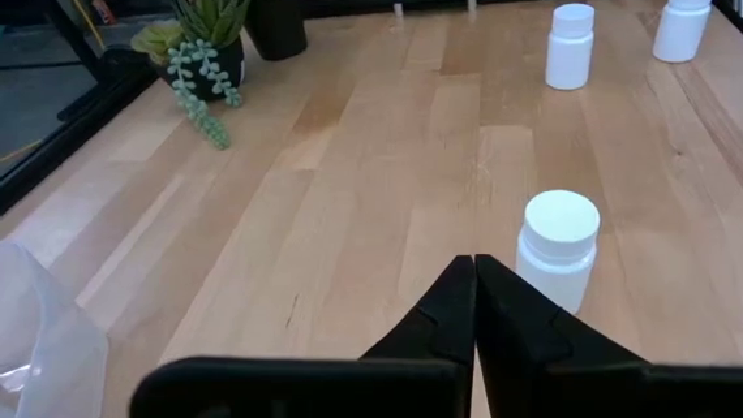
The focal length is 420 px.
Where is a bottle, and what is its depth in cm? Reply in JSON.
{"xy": [557, 236], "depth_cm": 20.3}
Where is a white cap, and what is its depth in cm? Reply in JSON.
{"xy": [575, 13], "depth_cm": 37.9}
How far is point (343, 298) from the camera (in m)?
0.27
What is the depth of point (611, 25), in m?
0.51
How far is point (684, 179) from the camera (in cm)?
31.3
